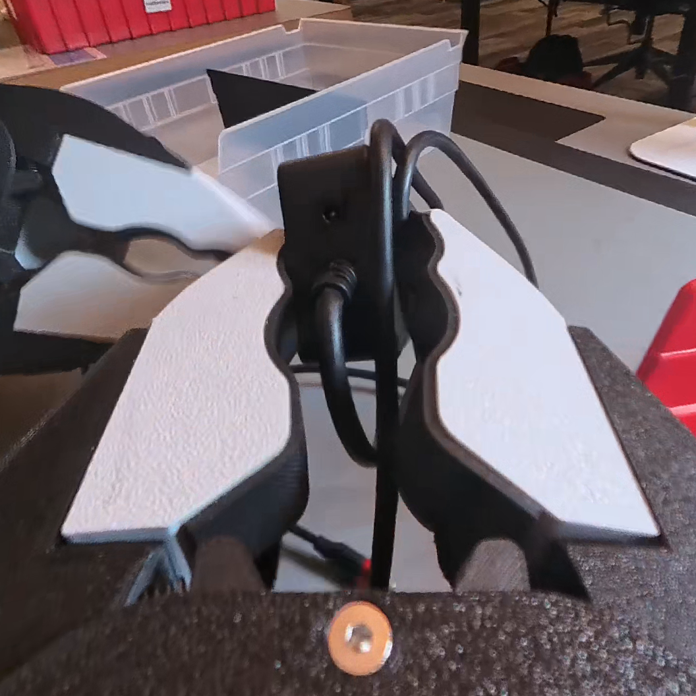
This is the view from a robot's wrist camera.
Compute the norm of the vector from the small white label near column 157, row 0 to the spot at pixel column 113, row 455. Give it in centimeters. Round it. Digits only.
91
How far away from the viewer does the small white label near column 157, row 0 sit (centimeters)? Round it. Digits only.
75
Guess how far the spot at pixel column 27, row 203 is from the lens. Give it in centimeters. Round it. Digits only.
17
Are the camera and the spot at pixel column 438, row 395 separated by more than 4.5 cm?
yes
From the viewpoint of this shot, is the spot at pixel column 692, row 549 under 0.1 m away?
yes
